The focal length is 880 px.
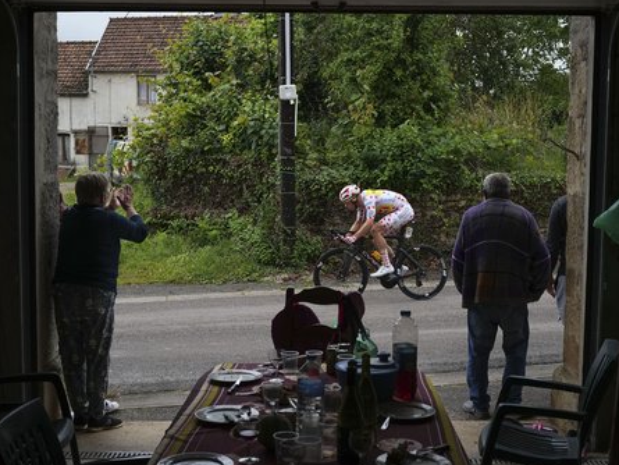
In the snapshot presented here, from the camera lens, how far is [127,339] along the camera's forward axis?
883 cm

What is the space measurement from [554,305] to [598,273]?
578 cm

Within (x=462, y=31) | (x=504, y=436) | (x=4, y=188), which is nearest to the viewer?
(x=504, y=436)

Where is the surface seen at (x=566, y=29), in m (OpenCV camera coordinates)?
(5.02, -3.95, 17.23)

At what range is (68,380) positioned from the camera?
17.2 ft

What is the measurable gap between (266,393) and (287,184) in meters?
9.72

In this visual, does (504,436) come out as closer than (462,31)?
Yes

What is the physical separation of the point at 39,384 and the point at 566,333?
3250 mm

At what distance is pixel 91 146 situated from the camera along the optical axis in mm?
23006

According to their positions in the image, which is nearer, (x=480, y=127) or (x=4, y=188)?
(x=4, y=188)

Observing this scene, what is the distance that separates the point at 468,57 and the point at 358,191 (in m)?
6.32

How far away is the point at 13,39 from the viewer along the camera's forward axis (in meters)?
4.97

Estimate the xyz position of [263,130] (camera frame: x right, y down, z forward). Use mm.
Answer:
(-712, -1586, 13733)

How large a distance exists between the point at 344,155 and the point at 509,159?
2709mm

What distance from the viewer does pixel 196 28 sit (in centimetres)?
1512

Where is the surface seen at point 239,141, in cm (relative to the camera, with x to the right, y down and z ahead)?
(-109, -143, 1391)

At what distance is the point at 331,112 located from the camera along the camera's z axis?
48.4ft

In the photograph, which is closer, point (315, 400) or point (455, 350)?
point (315, 400)

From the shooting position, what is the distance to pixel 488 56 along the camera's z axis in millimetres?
17281

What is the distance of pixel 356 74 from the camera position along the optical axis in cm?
1456

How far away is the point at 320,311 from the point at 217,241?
359 centimetres

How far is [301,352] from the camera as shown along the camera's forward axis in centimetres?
405

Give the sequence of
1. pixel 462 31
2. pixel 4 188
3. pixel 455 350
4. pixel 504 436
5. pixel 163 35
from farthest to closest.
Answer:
pixel 163 35
pixel 462 31
pixel 455 350
pixel 4 188
pixel 504 436
